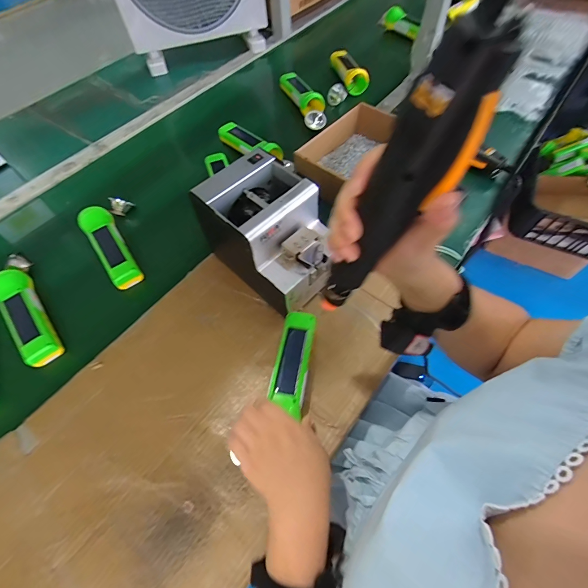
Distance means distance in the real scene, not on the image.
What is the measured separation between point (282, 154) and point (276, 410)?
0.486m

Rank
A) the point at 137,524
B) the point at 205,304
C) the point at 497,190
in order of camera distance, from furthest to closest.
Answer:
the point at 497,190 > the point at 205,304 > the point at 137,524

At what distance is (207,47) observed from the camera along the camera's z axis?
2.979ft

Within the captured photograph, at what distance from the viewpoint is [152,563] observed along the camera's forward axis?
35.3 centimetres

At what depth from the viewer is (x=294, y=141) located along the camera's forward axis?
111.4cm

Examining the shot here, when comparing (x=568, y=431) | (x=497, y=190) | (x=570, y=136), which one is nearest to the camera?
(x=568, y=431)

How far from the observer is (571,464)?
19.3cm

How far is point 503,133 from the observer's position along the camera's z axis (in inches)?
27.16

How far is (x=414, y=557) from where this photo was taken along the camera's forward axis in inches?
8.12

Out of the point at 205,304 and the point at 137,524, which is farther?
the point at 205,304

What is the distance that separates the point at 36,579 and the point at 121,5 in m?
1.080

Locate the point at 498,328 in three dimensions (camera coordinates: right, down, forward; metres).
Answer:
(0.212, 0.036, 0.342)

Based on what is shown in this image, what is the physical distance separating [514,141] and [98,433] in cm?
92.6

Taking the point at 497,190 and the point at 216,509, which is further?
the point at 497,190

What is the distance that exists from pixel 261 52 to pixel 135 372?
89.1 centimetres

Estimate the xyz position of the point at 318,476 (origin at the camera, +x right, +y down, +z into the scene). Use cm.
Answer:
(2.4, 17.7, 31.9)

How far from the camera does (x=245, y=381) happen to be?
0.446m

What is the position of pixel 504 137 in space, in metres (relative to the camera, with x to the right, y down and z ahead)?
(0.451, -0.335, 0.703)

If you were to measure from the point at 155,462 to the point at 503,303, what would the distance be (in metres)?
0.450

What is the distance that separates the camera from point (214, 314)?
1.638 ft

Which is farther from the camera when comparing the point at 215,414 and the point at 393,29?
the point at 393,29

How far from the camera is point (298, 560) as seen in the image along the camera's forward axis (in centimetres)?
27.3

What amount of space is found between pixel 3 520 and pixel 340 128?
0.792 m
